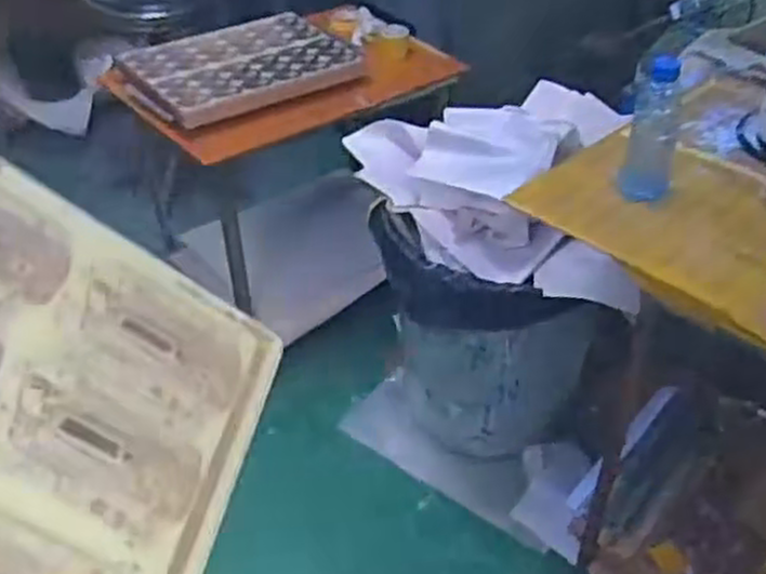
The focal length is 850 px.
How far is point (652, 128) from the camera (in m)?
1.219
